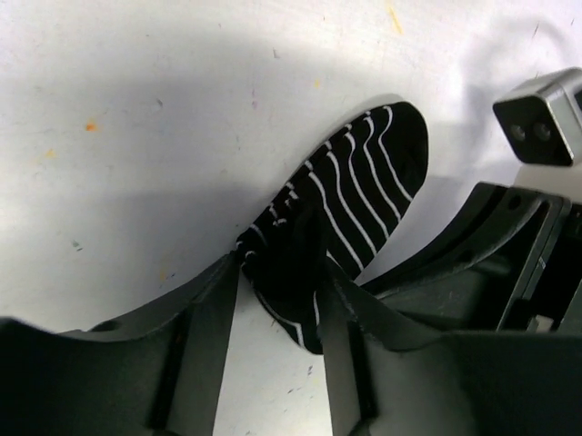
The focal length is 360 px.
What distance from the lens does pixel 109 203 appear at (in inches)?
4.63

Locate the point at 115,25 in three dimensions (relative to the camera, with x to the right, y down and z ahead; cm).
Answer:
(-5.2, -5.7, 10.4)

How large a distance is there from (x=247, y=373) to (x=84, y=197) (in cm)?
11.7

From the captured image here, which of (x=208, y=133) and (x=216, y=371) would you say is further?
(x=208, y=133)

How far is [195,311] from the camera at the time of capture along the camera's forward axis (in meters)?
0.086

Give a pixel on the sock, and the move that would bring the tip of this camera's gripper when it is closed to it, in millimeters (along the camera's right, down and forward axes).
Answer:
[346, 201], offset (33, -27, 22)

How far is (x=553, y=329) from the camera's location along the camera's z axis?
15.1 cm

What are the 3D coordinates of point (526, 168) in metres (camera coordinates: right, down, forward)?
(0.137, -0.030, 0.204)

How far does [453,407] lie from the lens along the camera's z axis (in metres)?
0.032

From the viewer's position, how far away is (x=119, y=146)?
0.114 meters

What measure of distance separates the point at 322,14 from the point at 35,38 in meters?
0.102

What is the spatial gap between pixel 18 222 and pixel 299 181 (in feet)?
0.331

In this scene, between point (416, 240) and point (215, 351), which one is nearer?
point (215, 351)

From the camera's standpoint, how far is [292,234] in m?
0.152

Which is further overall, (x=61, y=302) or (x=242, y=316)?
(x=242, y=316)

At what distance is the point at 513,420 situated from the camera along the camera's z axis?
2.9 centimetres

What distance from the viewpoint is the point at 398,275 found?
18.1 cm
